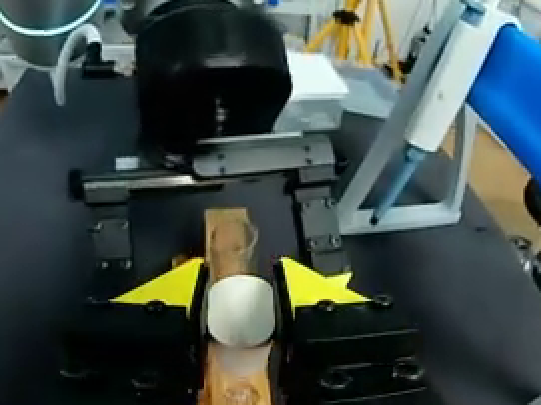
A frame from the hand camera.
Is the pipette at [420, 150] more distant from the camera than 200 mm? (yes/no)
yes

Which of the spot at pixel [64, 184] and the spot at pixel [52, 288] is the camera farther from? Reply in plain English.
It's the spot at pixel [64, 184].

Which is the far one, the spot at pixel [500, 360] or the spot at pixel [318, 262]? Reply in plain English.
The spot at pixel [500, 360] is further.

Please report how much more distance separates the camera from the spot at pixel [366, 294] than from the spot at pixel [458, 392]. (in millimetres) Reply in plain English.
The spot at pixel [366, 294] is farther by 80 mm.

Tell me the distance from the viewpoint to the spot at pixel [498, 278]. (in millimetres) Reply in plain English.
Somewhere near 427 mm.

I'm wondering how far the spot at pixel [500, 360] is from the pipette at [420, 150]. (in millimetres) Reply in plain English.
Just about 232 mm.

